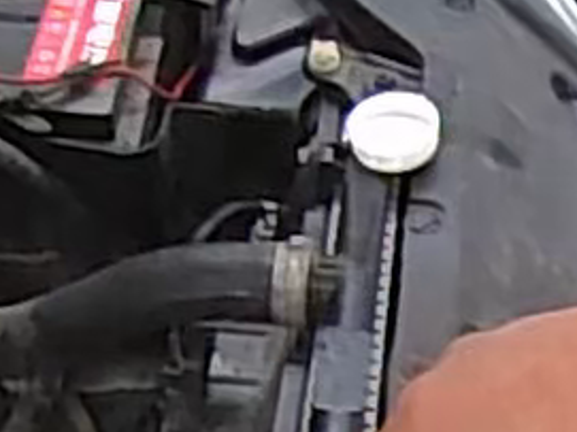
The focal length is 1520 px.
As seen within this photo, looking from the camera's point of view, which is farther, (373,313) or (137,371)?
(137,371)

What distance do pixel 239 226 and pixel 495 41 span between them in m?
0.203

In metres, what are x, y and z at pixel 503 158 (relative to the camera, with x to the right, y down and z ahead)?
(0.126, -0.034, 0.885)

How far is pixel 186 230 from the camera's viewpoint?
3.084 ft

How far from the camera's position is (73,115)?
880mm

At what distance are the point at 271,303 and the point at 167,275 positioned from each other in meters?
0.057

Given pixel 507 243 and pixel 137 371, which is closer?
pixel 507 243

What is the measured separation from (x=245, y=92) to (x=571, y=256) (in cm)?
23.3

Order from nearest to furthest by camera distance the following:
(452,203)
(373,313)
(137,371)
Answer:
1. (373,313)
2. (452,203)
3. (137,371)

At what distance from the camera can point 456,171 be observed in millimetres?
858

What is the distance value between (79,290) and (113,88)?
0.147 m

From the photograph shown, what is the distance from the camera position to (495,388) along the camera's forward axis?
1.497 ft

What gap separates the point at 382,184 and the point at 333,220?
37mm

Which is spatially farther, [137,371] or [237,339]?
[137,371]

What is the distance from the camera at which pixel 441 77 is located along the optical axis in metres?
0.892

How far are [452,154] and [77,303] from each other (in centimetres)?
22.7

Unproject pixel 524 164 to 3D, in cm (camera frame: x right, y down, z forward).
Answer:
(14.0, -3.0, 89.5)

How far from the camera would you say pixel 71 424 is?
1082 mm

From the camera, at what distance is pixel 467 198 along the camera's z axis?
2.801ft

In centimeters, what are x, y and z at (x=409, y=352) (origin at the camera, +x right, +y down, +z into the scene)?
(6.2, 7.0, 77.9)

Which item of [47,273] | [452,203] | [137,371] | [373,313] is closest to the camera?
[373,313]

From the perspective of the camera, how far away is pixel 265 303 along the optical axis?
783 mm

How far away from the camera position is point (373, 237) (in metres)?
0.804
